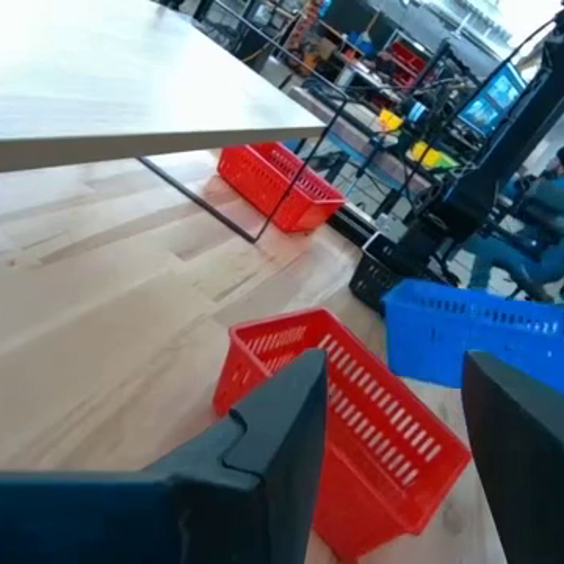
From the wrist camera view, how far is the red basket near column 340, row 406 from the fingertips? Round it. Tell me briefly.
11 inches, roughly.
